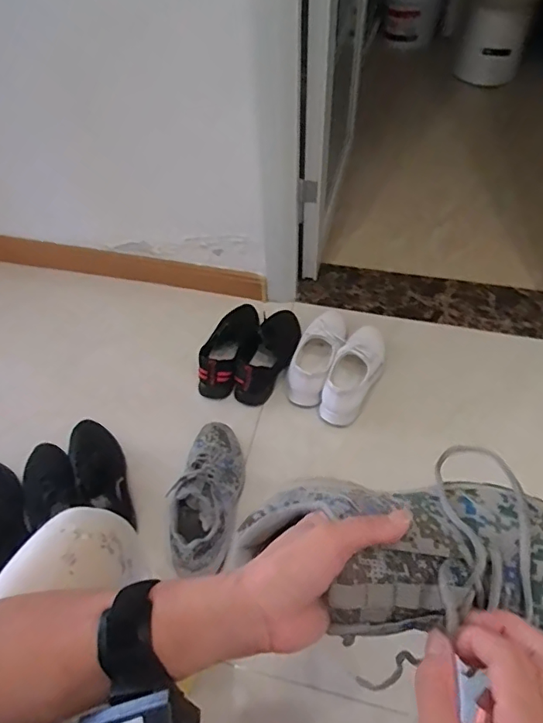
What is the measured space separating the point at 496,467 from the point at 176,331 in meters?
0.913

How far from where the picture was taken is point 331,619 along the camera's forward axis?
13.64 inches

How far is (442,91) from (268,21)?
1616 mm

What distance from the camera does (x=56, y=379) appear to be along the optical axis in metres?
1.175

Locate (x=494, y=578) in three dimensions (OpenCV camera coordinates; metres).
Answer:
(0.141, 0.137, 0.328)

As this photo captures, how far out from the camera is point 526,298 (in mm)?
1231

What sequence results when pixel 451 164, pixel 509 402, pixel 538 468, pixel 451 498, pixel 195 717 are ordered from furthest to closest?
pixel 451 164 → pixel 509 402 → pixel 538 468 → pixel 451 498 → pixel 195 717

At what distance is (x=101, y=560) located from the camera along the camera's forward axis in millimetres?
413

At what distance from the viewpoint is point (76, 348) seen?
122.1 centimetres

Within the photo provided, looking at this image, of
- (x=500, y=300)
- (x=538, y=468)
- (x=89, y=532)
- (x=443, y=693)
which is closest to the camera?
(x=443, y=693)

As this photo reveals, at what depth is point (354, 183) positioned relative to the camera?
5.323ft

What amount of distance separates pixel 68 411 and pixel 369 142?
4.470 feet

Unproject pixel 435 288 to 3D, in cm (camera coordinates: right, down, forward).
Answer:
(40.5, -18.1, 127.4)

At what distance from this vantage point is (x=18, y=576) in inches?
16.09

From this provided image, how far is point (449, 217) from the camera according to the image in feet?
4.876

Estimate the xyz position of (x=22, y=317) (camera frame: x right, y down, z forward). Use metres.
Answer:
(-0.630, -0.111, 1.295)

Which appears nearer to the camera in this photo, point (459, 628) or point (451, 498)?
point (459, 628)

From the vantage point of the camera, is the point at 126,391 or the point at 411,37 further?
the point at 411,37

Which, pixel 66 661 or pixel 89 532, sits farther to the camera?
pixel 89 532

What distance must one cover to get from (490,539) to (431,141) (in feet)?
5.589

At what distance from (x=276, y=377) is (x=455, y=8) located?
1949mm

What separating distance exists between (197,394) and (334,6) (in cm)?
75.0

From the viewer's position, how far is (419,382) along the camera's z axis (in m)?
1.131
